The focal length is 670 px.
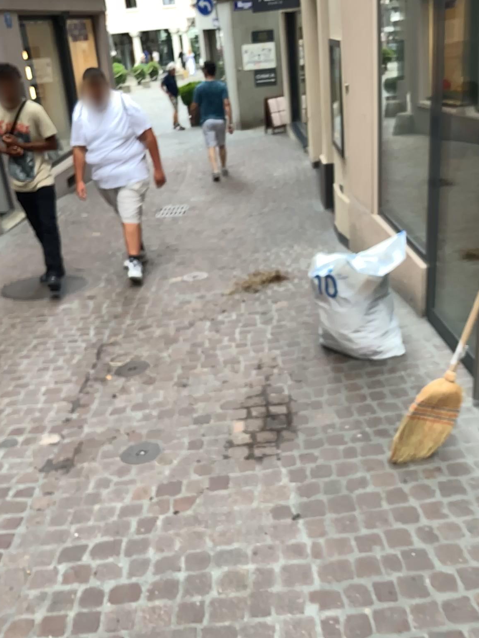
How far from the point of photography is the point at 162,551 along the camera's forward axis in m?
2.35

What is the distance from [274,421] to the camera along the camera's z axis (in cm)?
309

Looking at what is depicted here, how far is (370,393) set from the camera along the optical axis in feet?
10.5

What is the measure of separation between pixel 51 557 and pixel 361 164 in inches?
138

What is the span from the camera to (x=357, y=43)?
4.68m

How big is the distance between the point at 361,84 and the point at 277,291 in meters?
1.57

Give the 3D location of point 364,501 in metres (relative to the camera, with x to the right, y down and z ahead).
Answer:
(0.46, 0.68, 2.46)

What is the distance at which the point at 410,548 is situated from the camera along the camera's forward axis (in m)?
2.20

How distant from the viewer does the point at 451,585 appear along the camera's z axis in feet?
6.67

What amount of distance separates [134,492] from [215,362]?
121cm

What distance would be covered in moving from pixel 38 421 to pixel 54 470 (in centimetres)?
52

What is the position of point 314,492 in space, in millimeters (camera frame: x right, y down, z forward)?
(289, 670, 2553)

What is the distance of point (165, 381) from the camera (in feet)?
12.0

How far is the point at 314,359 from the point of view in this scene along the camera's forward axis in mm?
3631

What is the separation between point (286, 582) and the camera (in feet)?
6.99

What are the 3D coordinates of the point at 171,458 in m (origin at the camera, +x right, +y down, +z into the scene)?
(-0.29, 0.61, 2.92)

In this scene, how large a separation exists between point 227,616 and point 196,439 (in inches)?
42.8

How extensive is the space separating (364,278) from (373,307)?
0.61 ft
